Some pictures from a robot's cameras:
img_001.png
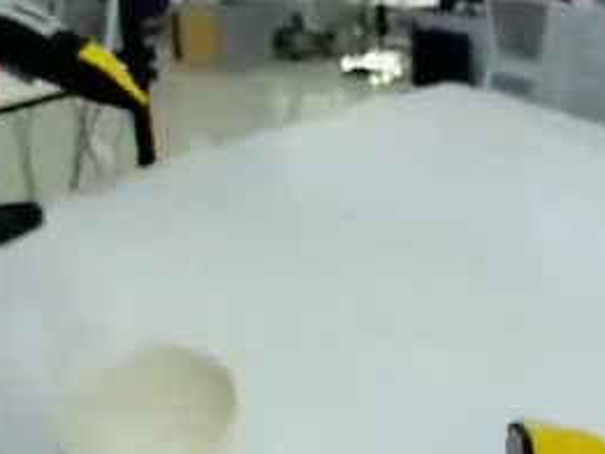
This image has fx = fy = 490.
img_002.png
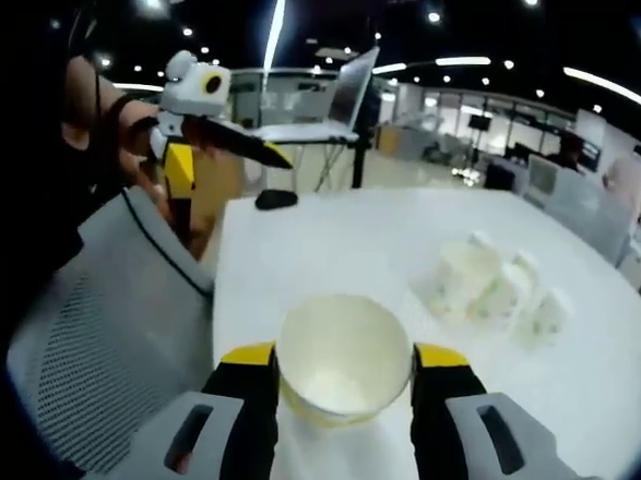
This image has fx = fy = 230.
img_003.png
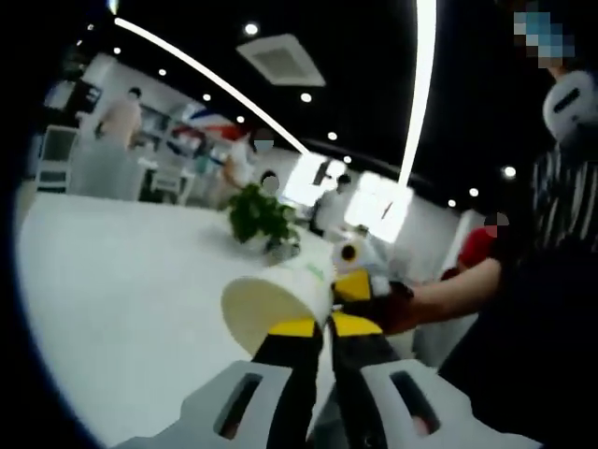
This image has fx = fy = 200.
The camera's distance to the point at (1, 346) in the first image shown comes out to 34 centimetres.
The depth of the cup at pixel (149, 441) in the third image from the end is 16 centimetres.
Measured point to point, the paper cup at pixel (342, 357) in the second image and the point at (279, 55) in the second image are 633 centimetres apart.
